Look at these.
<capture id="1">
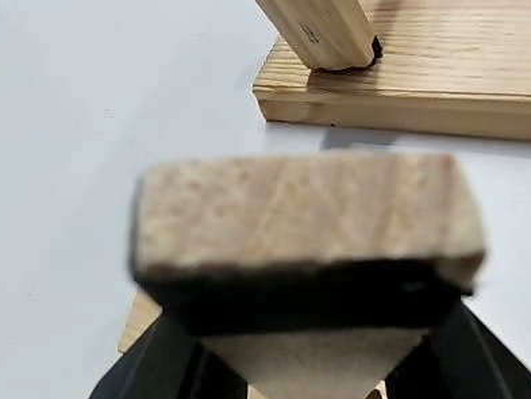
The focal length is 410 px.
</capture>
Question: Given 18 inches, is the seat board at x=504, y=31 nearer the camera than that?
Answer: Yes

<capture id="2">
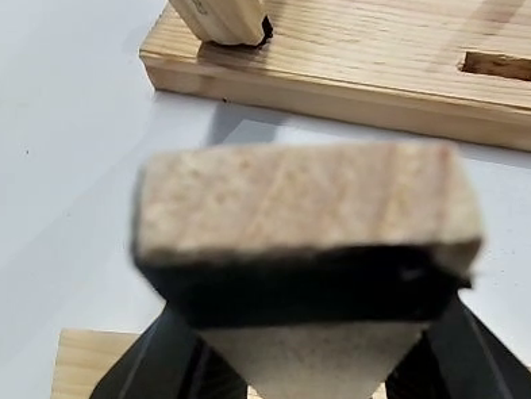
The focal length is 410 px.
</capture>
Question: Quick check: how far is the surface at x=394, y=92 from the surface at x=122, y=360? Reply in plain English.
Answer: Approximately 6.7 inches.

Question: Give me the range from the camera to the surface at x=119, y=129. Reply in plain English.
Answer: It's 9.4 inches away.

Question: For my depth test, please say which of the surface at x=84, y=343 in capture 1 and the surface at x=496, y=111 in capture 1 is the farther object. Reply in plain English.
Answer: The surface at x=84, y=343 in capture 1 is the more distant one.

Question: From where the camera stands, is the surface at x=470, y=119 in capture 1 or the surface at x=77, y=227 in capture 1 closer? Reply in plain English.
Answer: Pretty sure it's the surface at x=470, y=119 in capture 1.

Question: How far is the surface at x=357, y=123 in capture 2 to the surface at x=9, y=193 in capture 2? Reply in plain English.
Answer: 7.3 inches

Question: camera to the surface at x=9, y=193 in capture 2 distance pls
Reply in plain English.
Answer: 9.0 inches, roughly.

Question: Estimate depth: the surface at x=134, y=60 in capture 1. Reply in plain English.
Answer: Maybe 13.2 inches.

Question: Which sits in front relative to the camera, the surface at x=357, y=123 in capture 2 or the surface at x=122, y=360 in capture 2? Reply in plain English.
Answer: Going with the surface at x=122, y=360 in capture 2.

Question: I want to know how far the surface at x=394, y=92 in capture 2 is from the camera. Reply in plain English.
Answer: It's about 7.7 inches away.

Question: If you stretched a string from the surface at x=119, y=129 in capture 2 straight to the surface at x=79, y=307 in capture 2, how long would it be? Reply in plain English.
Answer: I get 3.9 inches.

